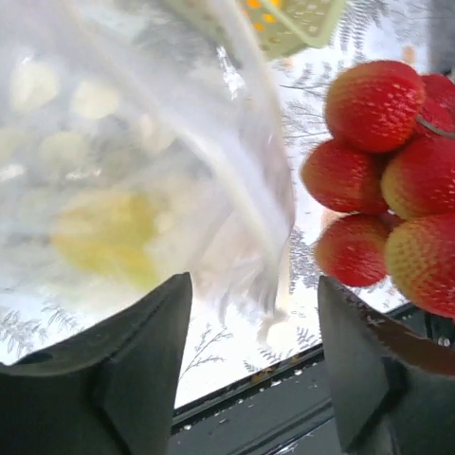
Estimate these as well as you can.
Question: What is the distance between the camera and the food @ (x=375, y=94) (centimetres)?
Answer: approximately 16 cm

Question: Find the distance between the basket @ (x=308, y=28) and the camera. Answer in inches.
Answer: approximately 12 in

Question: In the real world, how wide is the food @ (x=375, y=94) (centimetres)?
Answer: approximately 4 cm

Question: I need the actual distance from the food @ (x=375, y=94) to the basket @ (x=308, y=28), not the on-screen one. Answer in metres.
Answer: approximately 0.17 m

